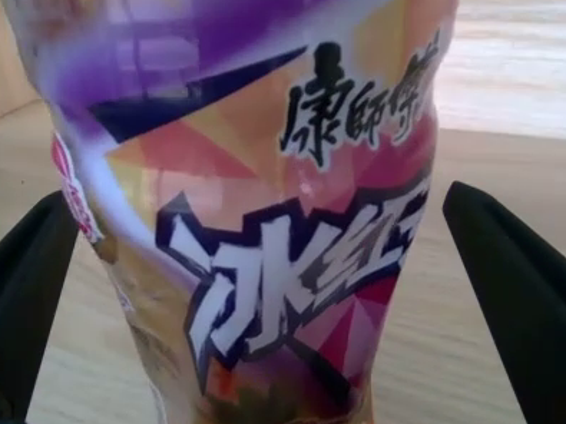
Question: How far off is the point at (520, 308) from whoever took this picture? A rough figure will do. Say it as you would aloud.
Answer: ninety-five millimetres

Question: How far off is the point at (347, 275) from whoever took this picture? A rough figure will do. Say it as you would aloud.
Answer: seventy-one millimetres

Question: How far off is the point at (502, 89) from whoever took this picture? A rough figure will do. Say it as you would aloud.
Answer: three hundred sixty-one millimetres

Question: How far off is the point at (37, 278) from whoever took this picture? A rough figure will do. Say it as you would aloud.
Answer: eighty-seven millimetres

